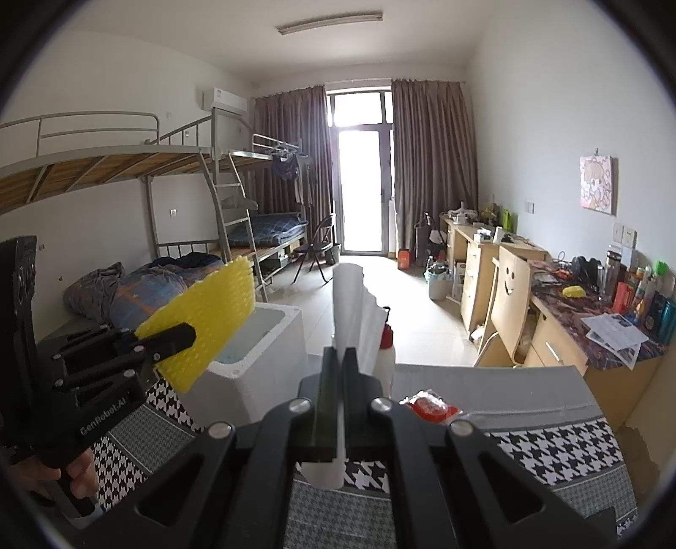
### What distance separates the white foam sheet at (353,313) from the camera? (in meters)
0.119 m.

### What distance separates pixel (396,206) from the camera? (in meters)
3.286 m.

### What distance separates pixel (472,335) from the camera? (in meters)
1.531 m.

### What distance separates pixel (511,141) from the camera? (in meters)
1.640 m.

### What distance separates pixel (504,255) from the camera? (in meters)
0.958 m.

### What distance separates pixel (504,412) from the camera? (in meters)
0.322 m.

